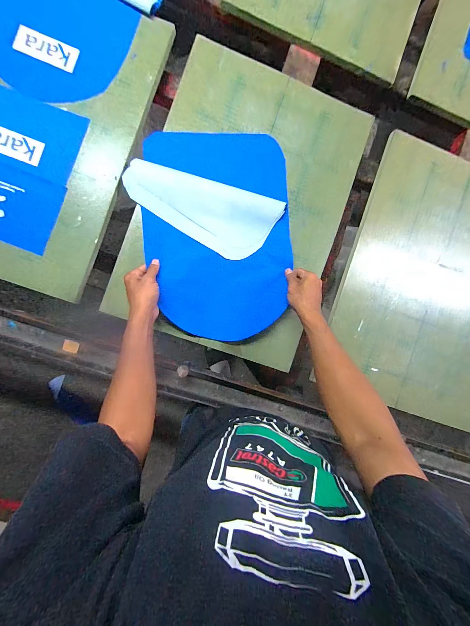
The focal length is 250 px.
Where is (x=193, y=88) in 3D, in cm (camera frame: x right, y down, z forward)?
(-9.1, -50.0, 55.5)

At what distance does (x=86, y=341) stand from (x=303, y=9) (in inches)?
36.43

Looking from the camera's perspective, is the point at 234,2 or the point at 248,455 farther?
the point at 234,2

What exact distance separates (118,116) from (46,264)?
1.153ft

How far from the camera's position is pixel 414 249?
0.622 m

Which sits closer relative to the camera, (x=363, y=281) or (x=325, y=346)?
(x=325, y=346)

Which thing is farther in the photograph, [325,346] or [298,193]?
[298,193]

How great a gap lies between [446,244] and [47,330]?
0.963m

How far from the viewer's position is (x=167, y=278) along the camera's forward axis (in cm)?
53.3

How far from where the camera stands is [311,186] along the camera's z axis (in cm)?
58.3

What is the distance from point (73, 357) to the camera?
538mm

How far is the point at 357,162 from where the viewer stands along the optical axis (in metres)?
0.587

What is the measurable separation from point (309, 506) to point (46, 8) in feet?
3.323

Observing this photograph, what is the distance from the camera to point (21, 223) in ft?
1.743

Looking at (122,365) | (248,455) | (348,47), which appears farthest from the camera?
(348,47)

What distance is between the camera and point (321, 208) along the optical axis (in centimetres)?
58.6

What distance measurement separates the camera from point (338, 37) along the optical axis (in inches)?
23.66

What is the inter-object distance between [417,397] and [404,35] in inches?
34.78

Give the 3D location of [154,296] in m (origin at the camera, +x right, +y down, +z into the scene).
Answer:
(-0.154, -0.032, 0.480)

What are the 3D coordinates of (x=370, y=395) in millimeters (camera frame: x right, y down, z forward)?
(207, 126, 381)

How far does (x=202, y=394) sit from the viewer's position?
573mm

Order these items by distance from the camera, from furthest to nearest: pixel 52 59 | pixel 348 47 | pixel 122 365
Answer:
pixel 348 47
pixel 52 59
pixel 122 365

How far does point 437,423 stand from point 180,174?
88.5 centimetres
